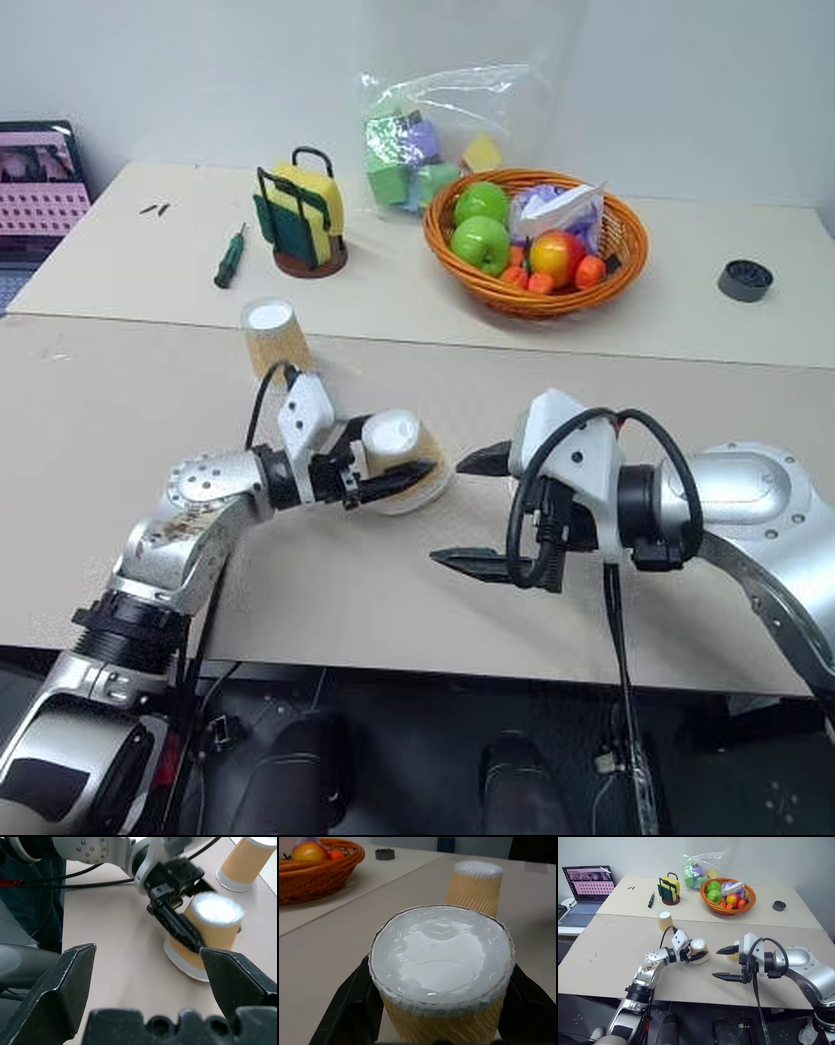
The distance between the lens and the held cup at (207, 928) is 17.3 cm.
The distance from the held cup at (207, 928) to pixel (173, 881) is 6.3 cm.
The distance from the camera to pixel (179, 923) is 17.9 cm.
